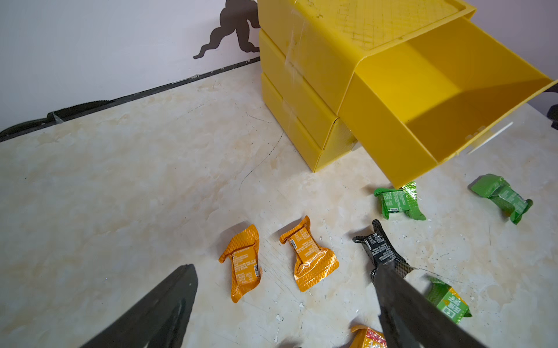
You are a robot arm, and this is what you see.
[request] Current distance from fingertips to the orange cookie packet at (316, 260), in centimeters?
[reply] Approximately 22.5 centimeters
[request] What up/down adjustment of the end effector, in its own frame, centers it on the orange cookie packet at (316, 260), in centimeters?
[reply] Down: 16.5 centimeters
